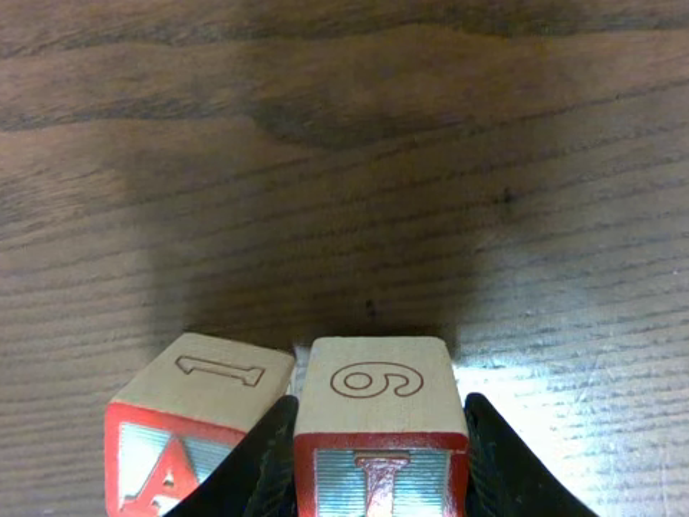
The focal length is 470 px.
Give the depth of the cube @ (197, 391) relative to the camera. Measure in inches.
3.8 inches
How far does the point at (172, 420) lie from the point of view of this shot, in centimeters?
8.9 centimeters
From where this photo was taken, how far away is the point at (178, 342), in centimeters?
11.1 centimeters
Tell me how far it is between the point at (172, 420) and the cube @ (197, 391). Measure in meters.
0.008 meters
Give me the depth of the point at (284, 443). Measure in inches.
3.1 inches
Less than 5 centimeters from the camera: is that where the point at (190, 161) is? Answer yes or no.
no
